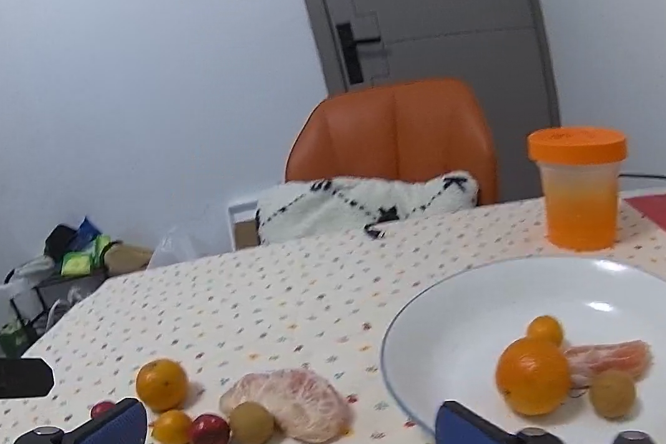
### If the camera were pointing due south, would the small orange fruit located at (532, 370) be west or east of the kiwi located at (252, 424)?
west

### If the small orange fruit located at (532, 370) stays put and the kiwi is nudged sideways toward it, is the kiwi nudged left or right?
right

